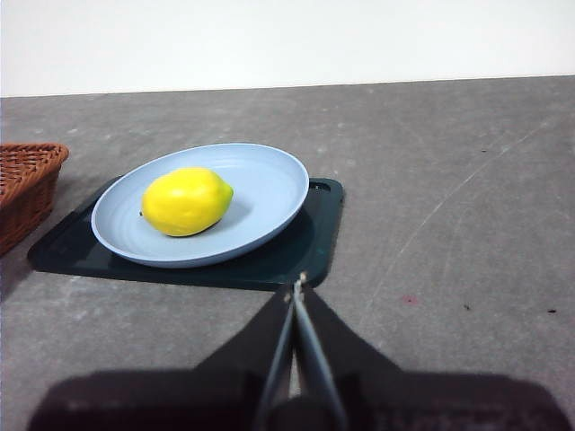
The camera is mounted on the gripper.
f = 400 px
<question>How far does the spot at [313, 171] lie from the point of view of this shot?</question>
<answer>18.4 in</answer>
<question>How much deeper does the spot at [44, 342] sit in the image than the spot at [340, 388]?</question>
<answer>8.5 in</answer>
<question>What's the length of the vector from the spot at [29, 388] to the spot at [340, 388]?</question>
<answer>10.5 in</answer>
